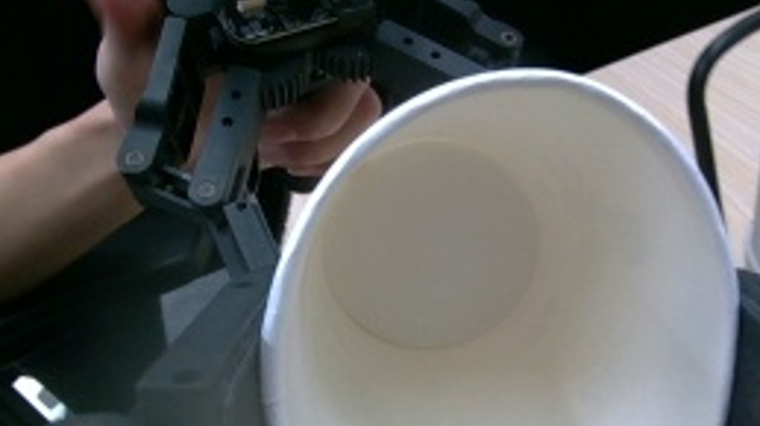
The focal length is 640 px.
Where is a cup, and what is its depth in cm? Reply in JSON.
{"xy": [503, 312], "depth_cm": 15.5}
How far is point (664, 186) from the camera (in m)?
0.086
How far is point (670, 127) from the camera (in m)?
0.427
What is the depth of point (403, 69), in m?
0.208
